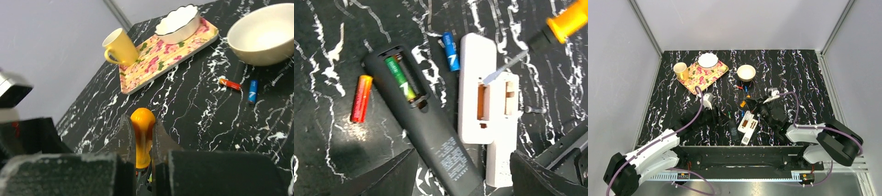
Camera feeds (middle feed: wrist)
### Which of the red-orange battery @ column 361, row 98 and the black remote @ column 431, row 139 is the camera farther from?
the black remote

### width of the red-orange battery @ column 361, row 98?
0.5 inches

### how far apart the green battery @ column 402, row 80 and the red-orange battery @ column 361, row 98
1.6 inches

